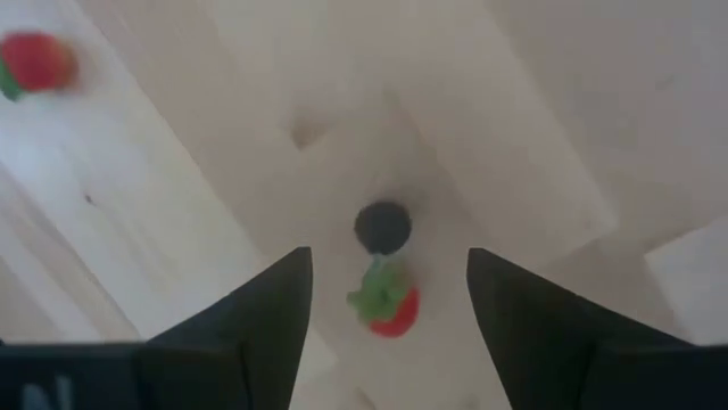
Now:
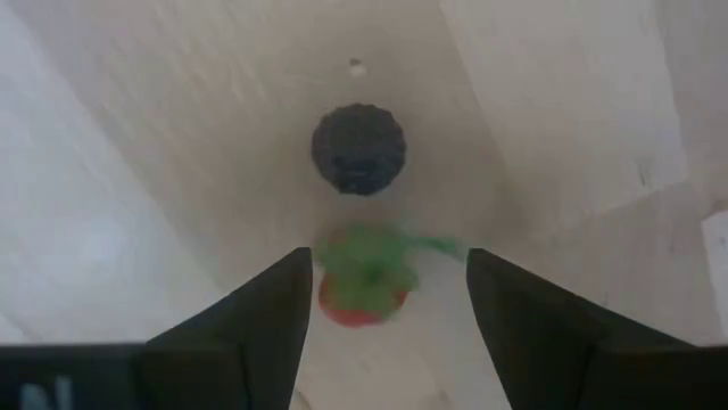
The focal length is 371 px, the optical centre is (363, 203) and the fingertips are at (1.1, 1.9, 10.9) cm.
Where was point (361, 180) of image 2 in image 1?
[387, 245]
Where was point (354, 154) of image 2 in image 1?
[381, 229]
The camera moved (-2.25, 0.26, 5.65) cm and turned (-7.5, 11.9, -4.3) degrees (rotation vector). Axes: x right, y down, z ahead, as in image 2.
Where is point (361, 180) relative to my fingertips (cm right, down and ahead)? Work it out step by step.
In image 1: (387, 245)
Lens distortion: small
Without the rotation = (387, 245) rotated by (7.5, -11.9, 4.3) degrees = (308, 195)
Disparity in x = 308 − 361 = -53 px
Pixels from centre = 308 − 363 = -55 px
Depth = (focal length × move right − pixels from centre × move ahead) ÷ disparity = (371 × (-2.25) − (-55) × 5.65) ÷ (-53) = (-834.75 − (-310.75)) ÷ (-53) = -524 ÷ (-53) = 9.9 cm
Right of the camera = (x − centre x) × depth ÷ focal length = (361 − 363) × 9.9 ÷ 371 = -0.1 cm
Down from the camera = (y − centre y) × depth ÷ focal length = (180 − 203) × 9.9 ÷ 371 = -0.6 cm
Offset = (right, down, depth) − fingertips = (-0.1, -0.6, 9.9) − (1.1, 1.9, 10.9) = (-1.2, -2.5, -1.0) cm
If I closed now, would that point be between the fingertips? no
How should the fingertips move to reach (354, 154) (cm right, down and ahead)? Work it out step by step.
In image 1: (381, 229)
Lens distortion: small
Without the rotation = (381, 229) rotated by (7.5, -11.9, 4.3) degrees = (303, 179)
Disparity in x = 303 − 354 = -51 px
Pixels from centre = 303 − 363 = -60 px
Depth = (focal length × move right − pixels from centre × move ahead) ÷ disparity = (371 × (-2.25) − (-60) × 5.65) ÷ (-51) = (-834.75 − (-339)) ÷ (-51) = -495.75 ÷ (-51) = 9.7 cm
Right of the camera = (x − centre x) × depth ÷ focal length = (354 − 363) × 9.7 ÷ 371 = -0.2 cm
Down from the camera = (y − centre y) × depth ÷ focal length = (154 − 203) × 9.7 ÷ 371 = -1.3 cm
Offset = (right, down, depth) − fingertips = (-0.2, -1.3, 9.7) − (1.1, 1.9, 10.9) = (-1.3, -3.2, -1.2) cm
If I closed now, would that point be between the fingertips? no
